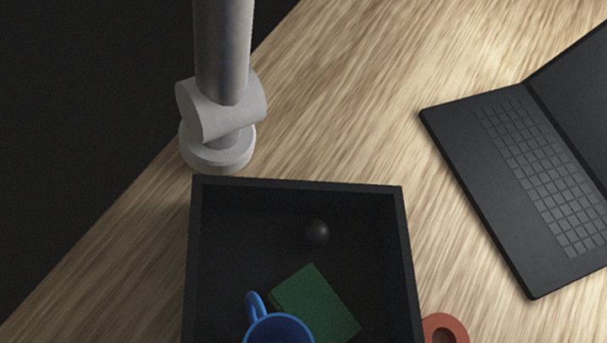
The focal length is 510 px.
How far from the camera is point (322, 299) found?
1.973 feet

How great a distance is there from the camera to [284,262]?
640 millimetres

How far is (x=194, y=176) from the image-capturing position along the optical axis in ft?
1.948

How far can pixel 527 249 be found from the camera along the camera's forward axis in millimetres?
710

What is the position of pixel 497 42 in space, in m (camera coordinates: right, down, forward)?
(0.354, -0.235, 0.926)

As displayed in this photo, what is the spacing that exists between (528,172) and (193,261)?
52.5 centimetres

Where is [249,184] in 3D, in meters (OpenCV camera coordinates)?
(-0.064, 0.015, 0.603)

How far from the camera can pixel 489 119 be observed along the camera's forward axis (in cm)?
81.4

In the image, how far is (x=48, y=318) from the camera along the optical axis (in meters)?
0.559

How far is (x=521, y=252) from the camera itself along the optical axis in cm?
70.6

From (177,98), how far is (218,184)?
0.122 m

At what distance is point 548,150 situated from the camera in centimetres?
80.6

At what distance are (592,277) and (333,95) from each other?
18.06 inches

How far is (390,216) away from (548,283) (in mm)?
248
